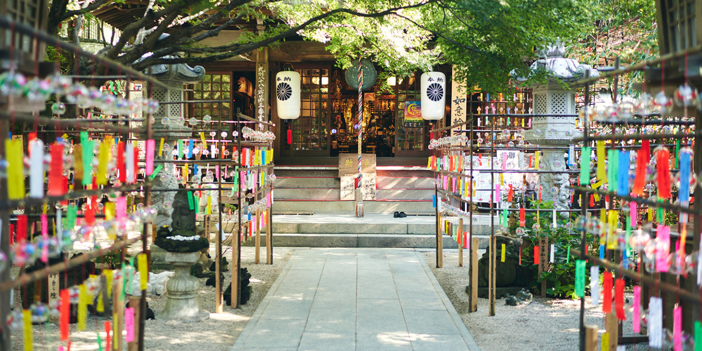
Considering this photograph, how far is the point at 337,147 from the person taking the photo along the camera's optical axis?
19859 mm

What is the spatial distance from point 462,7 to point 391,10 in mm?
892

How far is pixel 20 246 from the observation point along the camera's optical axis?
2494mm

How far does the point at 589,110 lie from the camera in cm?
355

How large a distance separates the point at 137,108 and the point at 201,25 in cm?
334

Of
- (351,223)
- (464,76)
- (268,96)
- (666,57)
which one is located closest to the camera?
(666,57)

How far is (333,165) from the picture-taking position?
15.3m

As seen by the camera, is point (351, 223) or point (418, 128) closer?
point (351, 223)

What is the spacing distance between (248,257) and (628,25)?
9.14 meters

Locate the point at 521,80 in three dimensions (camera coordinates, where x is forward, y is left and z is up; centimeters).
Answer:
(909, -309, 172)

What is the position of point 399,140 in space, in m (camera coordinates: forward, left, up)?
(15.85, -1.51, 1.12)

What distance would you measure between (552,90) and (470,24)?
10.5 feet

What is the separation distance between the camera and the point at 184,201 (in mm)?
6441

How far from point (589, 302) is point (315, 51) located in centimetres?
1034

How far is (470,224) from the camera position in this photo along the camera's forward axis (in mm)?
6676

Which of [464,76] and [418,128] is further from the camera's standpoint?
[418,128]

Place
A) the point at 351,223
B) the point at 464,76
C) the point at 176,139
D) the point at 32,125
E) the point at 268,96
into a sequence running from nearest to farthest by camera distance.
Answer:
1. the point at 32,125
2. the point at 464,76
3. the point at 176,139
4. the point at 351,223
5. the point at 268,96

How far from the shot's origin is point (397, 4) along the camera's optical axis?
267 inches

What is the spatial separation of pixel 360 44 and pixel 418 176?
17.4ft

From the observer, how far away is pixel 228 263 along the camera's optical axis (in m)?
9.24

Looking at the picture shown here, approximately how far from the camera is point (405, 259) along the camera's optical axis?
965cm

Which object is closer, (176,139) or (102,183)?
(102,183)

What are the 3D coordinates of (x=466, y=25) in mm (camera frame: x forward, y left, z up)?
(6570, -1514, 1960)
